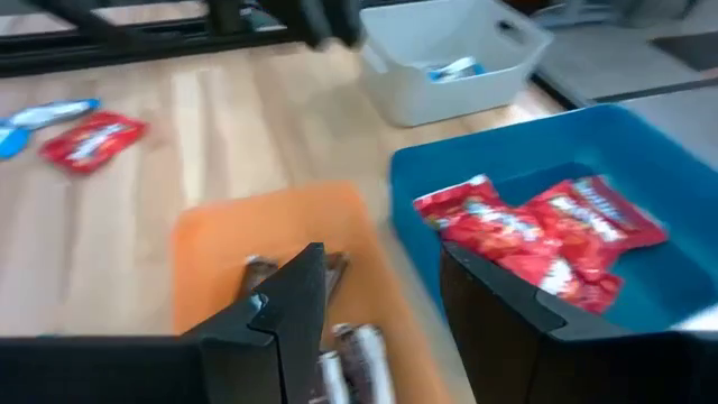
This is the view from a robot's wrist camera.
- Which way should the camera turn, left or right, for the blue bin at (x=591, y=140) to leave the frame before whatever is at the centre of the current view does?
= left
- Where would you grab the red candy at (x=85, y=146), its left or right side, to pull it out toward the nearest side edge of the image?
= left
